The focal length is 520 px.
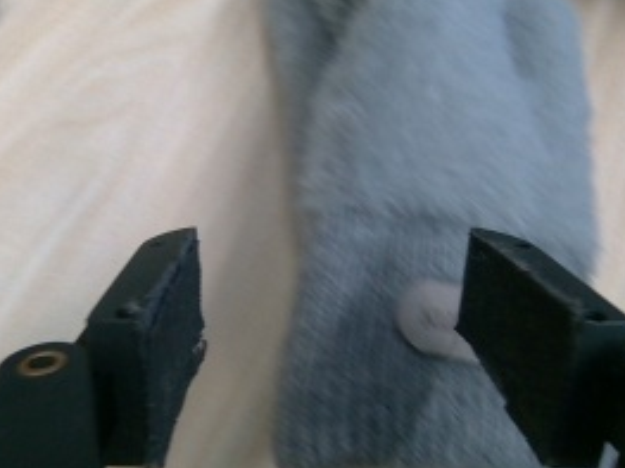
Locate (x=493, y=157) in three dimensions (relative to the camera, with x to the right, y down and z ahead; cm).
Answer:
(6.1, -2.6, 17.7)

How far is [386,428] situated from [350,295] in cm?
4.0

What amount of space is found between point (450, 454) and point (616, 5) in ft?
0.875

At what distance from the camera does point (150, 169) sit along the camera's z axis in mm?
190

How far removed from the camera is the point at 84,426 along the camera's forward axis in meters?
0.056

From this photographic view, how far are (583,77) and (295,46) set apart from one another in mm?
125

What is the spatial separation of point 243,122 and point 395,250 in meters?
0.086

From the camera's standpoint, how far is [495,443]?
0.143 m

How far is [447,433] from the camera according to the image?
0.480ft

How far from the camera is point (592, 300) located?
0.076m

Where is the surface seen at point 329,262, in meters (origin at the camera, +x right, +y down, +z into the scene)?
(0.005, 0.009, 0.164)

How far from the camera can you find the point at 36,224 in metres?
0.173

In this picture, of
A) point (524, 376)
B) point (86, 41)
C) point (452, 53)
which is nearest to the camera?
point (524, 376)

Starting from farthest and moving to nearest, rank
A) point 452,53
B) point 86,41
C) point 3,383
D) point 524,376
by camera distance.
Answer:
point 86,41, point 452,53, point 524,376, point 3,383

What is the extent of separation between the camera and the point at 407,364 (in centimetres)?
15.2

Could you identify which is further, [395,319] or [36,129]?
[36,129]

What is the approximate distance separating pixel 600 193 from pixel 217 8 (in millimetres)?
189

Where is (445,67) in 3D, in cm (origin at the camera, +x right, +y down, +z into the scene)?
(4.5, -5.7, 17.7)

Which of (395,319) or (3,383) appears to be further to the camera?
(395,319)

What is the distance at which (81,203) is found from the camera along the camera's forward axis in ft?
0.589

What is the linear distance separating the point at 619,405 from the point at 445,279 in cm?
8.7

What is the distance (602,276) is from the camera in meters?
0.220
